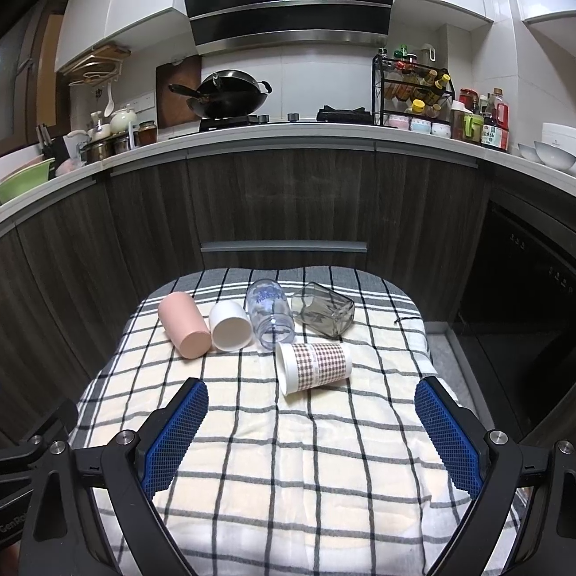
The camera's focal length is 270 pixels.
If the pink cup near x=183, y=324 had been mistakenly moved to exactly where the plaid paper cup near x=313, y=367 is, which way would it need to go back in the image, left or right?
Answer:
left
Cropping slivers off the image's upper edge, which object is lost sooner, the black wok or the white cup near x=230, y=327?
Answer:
the black wok
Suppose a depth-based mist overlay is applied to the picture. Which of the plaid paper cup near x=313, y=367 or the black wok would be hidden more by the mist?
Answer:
the black wok
